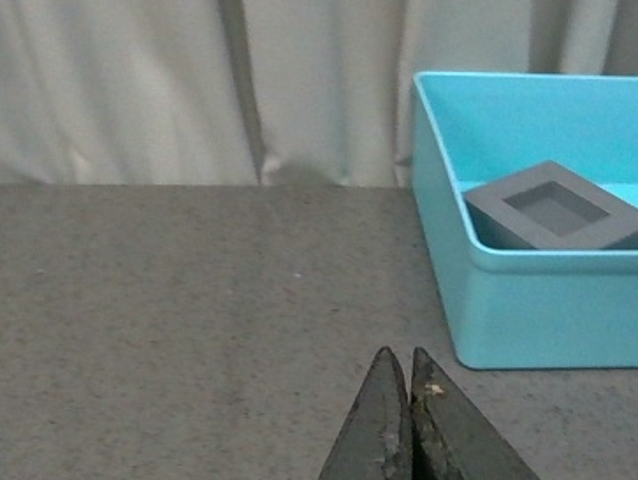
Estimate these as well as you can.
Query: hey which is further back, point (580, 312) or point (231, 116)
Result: point (231, 116)
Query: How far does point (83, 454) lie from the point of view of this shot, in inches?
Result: 15.1 in
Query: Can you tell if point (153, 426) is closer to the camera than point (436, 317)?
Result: yes
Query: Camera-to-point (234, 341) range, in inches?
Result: 18.1 in
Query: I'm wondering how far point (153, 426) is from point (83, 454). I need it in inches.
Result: 1.6 in
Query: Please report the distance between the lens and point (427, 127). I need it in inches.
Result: 19.9 in
